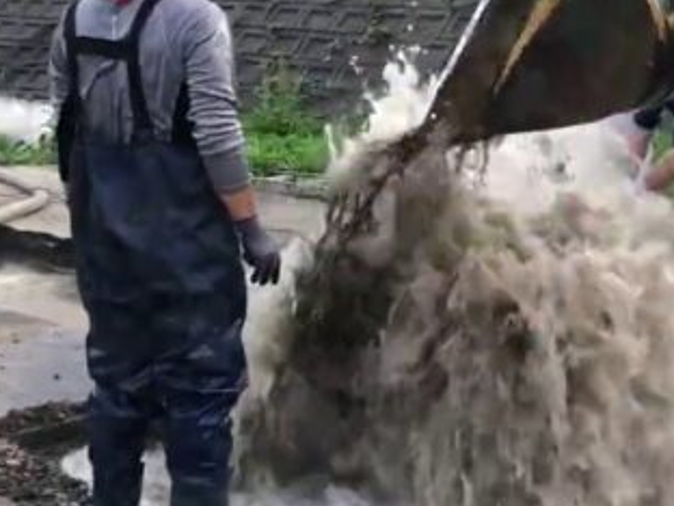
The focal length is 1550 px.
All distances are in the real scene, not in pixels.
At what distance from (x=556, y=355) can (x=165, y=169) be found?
4.96 feet

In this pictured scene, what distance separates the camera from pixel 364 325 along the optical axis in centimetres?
530

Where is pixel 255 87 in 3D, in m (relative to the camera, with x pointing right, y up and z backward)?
(-0.72, 1.48, -14.03)

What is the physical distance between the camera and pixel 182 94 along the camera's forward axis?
4173 mm

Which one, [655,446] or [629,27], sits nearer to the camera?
[629,27]

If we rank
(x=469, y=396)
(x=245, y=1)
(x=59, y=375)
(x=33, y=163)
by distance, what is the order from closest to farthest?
(x=469, y=396)
(x=59, y=375)
(x=33, y=163)
(x=245, y=1)

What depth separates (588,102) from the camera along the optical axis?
452 centimetres

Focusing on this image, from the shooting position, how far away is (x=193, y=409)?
4.36 metres

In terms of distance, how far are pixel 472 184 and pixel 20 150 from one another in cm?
837

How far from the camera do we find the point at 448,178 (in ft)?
16.7

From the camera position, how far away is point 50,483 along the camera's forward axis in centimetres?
517

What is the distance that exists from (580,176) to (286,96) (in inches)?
315

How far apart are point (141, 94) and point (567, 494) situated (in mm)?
1929

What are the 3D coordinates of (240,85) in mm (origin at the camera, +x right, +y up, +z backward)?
(-869, 1526, -14332)

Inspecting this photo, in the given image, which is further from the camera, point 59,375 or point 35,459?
point 59,375

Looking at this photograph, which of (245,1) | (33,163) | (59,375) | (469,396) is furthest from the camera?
(245,1)

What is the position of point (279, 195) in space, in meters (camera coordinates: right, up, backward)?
(-0.39, 0.40, -10.84)

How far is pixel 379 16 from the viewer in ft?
45.3

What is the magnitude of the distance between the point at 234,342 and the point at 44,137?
918cm

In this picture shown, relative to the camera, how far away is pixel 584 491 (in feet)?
16.5

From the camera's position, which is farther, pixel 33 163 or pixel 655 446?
pixel 33 163

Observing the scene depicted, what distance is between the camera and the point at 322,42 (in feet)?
46.1

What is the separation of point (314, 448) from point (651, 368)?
1211mm
